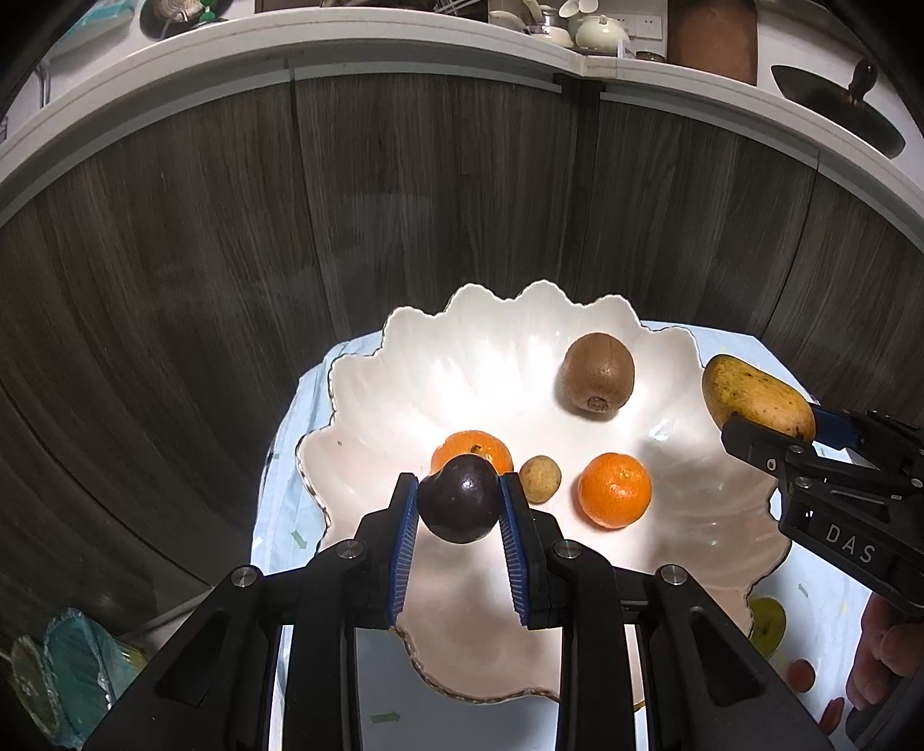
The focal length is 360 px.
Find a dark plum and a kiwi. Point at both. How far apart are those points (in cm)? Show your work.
Dark plum: pixel (460, 501), depth ≈ 10.4 cm
Kiwi: pixel (598, 368), depth ≈ 23.1 cm
Gap across the image ≈ 10.8 cm
Depth gap = 23.1 - 10.4 = 12.7 cm
Total distance = √(gap across the image² + depth gap²) = √(10.8² + 12.7²) = 16.7 cm
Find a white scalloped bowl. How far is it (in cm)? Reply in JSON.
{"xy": [479, 363], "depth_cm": 26.9}
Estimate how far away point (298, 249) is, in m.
0.310
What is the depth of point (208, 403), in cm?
32.4
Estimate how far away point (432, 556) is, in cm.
17.7
